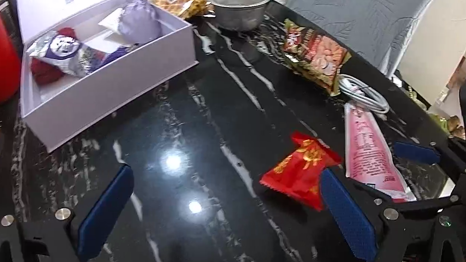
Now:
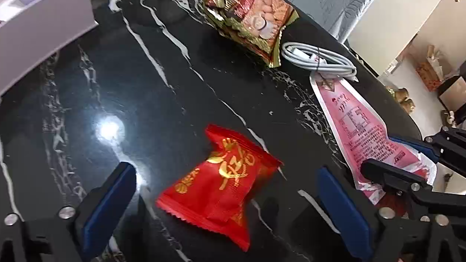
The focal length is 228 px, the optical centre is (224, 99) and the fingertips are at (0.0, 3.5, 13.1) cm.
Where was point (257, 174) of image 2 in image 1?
[326, 162]
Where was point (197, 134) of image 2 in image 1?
[284, 140]
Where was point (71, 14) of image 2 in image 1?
[178, 54]
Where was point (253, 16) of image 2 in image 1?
[318, 58]
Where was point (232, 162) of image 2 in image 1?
[312, 151]
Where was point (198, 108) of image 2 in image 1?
[284, 125]
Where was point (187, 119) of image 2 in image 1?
[276, 132]
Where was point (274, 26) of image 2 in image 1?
[333, 65]
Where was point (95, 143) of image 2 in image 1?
[210, 147]
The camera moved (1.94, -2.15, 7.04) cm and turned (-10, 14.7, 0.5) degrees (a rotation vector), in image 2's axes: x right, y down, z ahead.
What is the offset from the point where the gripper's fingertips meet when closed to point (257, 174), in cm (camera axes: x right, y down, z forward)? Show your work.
Match in image 1: (326, 162)
Lens distortion: noticeable, but triangulation still works here
Without the rotation = (326, 162) rotated by (10, -14.7, -0.5) degrees = (260, 117)
Disparity in y = 117 − 174 = -57 px
Pixels from centre = 117 − 99 = 18 px
Depth = (focal length × move down − pixels from centre × move ahead) / disparity = (228 × (-2.15) − 18 × 7.04) / (-57) = (-490.2 − 126.72) / (-57) = -616.92 / (-57) = 10.8 cm
Right of the camera ≈ 1.6 cm
Down from the camera ≈ 3.7 cm
From the fingertips = (right, down, depth) − fingertips = (1.6, 3.7, 10.8) − (0.0, 3.5, 13.1) = (1.6, 0.2, -2.3) cm
Would the fingertips close on that exact spot? yes
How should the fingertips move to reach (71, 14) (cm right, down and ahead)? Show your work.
Match in image 1: (178, 54)
Lens distortion: too large to triangulate
Estimated depth ≈ 16.3 cm
Right of the camera ≈ -13.9 cm
Down from the camera ≈ -7.7 cm
From the fingertips = (right, down, depth) − fingertips = (-13.9, -7.7, 16.3) − (0.0, 3.5, 13.1) = (-13.9, -11.2, 3.2) cm
Would the fingertips close on that exact spot? no
